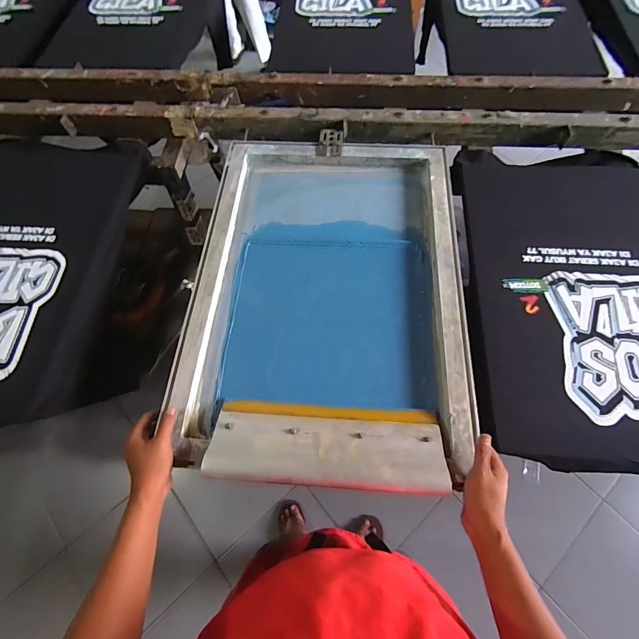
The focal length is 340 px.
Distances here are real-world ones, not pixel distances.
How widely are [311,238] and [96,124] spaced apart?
0.611 meters

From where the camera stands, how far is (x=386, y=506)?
49.50 inches

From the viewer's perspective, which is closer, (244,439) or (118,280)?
(244,439)

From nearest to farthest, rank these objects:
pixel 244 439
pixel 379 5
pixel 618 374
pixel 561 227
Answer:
1. pixel 244 439
2. pixel 618 374
3. pixel 561 227
4. pixel 379 5

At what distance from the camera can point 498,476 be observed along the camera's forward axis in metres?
0.462

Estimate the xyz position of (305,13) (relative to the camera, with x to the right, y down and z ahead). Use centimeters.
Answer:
(-4.1, -91.4, 102.9)

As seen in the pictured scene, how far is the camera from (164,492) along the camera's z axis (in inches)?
18.65

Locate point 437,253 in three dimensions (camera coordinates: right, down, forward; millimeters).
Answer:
(220, -122, 641)

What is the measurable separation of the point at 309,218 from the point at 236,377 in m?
0.355

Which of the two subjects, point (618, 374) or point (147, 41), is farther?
point (147, 41)

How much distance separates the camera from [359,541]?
583 millimetres

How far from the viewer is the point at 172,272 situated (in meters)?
1.354

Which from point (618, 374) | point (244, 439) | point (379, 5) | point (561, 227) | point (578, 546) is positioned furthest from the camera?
point (578, 546)

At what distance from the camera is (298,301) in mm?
628

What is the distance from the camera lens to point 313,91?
83.7 centimetres

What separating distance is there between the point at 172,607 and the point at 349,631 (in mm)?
1178

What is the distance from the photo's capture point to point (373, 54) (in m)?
1.007

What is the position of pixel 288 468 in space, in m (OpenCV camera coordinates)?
(-0.042, 0.199, 0.463)

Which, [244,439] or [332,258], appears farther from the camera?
[332,258]

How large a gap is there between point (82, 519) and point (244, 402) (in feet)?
5.050

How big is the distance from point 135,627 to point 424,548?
1063mm

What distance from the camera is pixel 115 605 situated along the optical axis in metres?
0.371

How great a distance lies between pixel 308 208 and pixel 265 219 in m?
0.091
